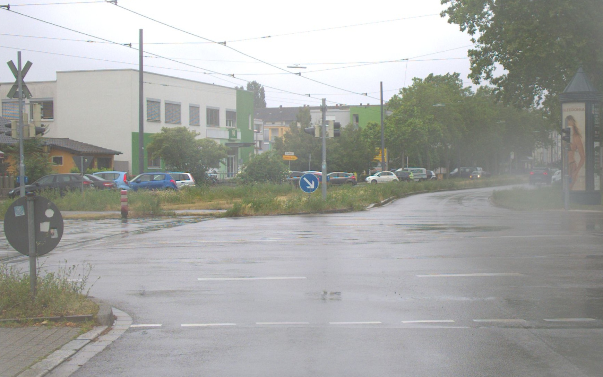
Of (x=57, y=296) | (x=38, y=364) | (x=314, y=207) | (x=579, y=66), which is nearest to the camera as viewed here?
(x=38, y=364)

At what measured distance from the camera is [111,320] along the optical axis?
10.9 m

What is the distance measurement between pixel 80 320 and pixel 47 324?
0.29 metres

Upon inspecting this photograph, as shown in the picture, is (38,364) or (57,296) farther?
(57,296)

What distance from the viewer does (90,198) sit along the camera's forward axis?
4177 cm

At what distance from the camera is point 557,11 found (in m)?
48.8

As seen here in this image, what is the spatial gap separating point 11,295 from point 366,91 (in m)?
24.2

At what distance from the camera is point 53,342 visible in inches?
393

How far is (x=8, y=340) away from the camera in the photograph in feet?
32.7

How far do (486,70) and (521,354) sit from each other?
47.4 m

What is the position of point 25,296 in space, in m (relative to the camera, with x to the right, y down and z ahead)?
(-2.63, 1.02, 11.33)

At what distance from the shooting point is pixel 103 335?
1058 centimetres

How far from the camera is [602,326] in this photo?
11.2 metres

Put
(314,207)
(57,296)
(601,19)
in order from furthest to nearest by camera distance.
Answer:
1. (601,19)
2. (314,207)
3. (57,296)

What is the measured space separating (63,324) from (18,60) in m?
29.1

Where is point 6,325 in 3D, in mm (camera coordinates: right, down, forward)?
(-2659, 1221, 10708)

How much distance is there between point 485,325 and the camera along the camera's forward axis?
11265 mm

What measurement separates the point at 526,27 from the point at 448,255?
32.0m

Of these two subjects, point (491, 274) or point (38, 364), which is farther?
point (491, 274)

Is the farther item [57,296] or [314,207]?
[314,207]

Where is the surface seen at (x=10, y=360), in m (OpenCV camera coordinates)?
(-2.22, 1.30, 9.08)

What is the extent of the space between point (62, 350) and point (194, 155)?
226 ft

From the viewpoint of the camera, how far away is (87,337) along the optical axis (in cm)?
1017
